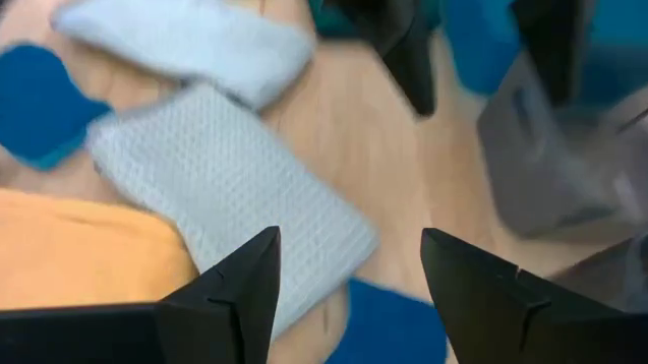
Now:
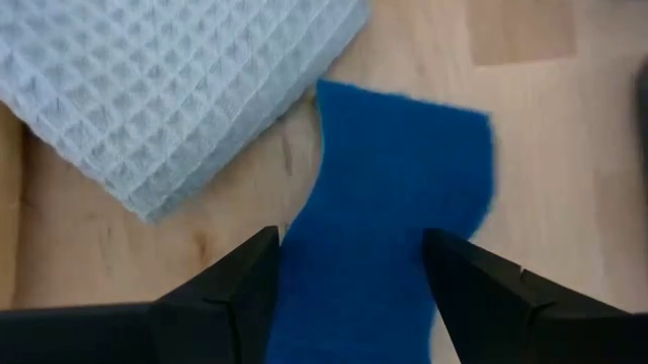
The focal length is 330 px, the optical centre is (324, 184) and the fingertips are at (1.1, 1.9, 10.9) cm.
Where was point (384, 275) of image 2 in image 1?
out of view
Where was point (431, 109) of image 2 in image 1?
[409, 302]
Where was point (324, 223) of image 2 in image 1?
out of view
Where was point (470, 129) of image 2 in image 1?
[432, 317]
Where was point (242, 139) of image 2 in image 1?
[302, 312]
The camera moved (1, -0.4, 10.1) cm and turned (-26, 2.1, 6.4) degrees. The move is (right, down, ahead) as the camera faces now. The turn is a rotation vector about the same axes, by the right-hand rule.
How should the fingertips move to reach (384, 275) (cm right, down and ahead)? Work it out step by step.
Same point in image 1: out of view, so can't triangulate
Depth by eye ~ 11.7 cm
Right of the camera = (x - centre x) * depth / focal length = (384 - 324) * 11.7 / 330 = 2.1 cm
Down from the camera = (y - centre y) * depth / focal length = (275 - 184) * 11.7 / 330 = 3.2 cm
From the fingertips = (right, down, depth) - fingertips = (2.1, 3.2, 11.7) - (1.1, 1.9, 10.9) = (1.0, 1.3, 0.8) cm
Between the fingers? maybe
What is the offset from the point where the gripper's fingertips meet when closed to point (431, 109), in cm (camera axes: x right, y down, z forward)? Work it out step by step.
Same point in image 1: (409, 302)
Lens distortion: small
Without the rotation = (409, 302) rotated by (26, -2.1, -6.4) degrees = (396, 138)
Shift in x = 396 - 431 = -35 px
Pixels from centre = 396 - 324 = 72 px
Depth = (focal length * move right - pixels from centre * move ahead) / shift = (330 * 1 - 72 * 10.1) / (-35) = (330 - 727.2) / (-35) = -397.2 / (-35) = 11.3 cm
Right of the camera = (x - centre x) * depth / focal length = (431 - 324) * 11.3 / 330 = 3.7 cm
Down from the camera = (y - centre y) * depth / focal length = (109 - 184) * 11.3 / 330 = -2.6 cm
From the fingertips = (right, down, depth) - fingertips = (3.7, -2.6, 11.3) - (1.1, 1.9, 10.9) = (2.6, -4.5, 0.4) cm
Between the fingers? no
